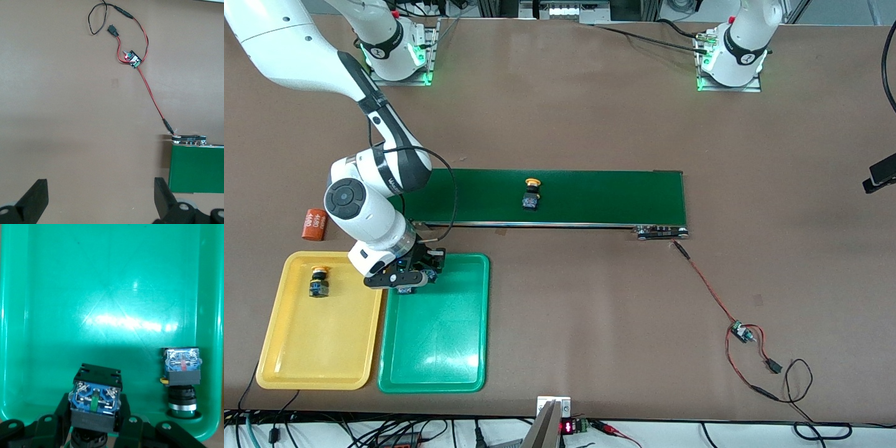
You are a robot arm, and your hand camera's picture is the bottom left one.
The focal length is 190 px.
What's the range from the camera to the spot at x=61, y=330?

23.7 cm

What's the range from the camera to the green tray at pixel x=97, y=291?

23.3 cm

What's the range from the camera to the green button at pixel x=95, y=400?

12.8 cm

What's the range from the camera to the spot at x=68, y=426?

13.8 cm

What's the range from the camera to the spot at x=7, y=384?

22.6 cm

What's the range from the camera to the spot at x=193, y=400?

19.8 cm

